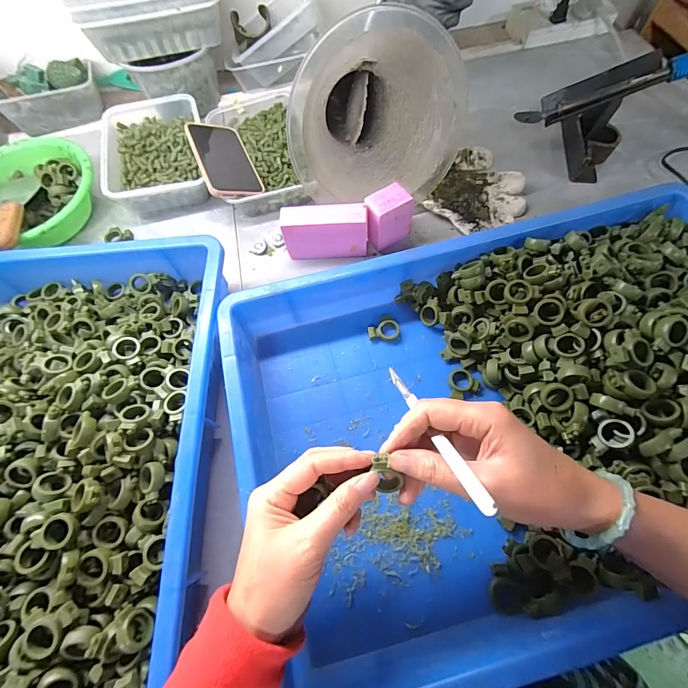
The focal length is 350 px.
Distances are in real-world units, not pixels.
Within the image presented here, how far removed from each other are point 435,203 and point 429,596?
1.554 feet

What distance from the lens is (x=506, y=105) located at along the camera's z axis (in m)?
0.60

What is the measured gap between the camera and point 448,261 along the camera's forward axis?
0.41 metres

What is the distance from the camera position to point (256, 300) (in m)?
0.38

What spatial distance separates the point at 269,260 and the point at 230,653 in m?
0.42

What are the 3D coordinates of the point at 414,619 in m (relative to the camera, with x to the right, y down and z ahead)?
(0.063, 0.249, 0.315)

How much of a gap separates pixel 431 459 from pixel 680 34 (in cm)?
98.6

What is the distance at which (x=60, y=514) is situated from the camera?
29.7 cm

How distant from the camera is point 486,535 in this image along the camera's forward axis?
13.38 inches

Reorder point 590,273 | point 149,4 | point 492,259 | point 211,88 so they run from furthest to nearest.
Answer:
point 211,88 → point 149,4 → point 492,259 → point 590,273

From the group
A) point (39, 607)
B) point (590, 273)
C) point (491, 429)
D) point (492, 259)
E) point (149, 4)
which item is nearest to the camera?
point (491, 429)

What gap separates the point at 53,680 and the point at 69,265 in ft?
1.33

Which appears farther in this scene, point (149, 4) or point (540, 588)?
point (149, 4)

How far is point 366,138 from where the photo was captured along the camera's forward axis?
0.55 meters

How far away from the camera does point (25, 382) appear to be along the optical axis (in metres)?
0.37

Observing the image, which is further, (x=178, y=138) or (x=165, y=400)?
(x=178, y=138)

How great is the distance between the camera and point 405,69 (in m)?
0.43

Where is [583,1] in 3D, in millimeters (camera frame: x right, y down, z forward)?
(446, -636, 649)

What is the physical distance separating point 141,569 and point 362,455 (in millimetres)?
216

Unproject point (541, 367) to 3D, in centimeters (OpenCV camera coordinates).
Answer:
(19.5, 2.3, 34.5)

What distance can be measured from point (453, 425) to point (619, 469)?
0.19 meters

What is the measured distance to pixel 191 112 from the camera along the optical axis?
578 mm

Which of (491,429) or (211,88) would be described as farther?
(211,88)
